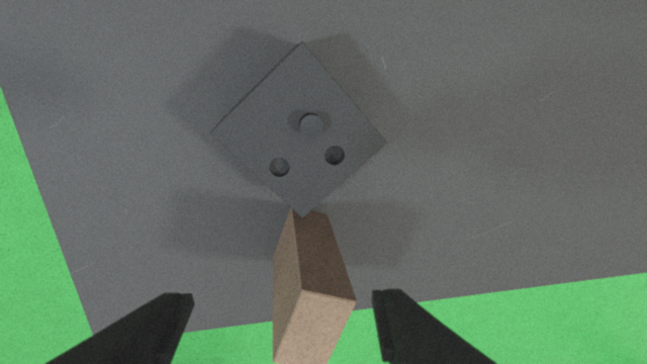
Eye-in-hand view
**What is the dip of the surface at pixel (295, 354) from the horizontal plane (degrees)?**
0 deg

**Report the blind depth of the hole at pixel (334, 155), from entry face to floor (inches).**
0.3in

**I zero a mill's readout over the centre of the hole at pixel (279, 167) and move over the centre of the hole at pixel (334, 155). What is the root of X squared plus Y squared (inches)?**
1.3in

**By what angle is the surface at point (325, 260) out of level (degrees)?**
90 deg

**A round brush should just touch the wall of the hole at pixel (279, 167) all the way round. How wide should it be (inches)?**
0.5in

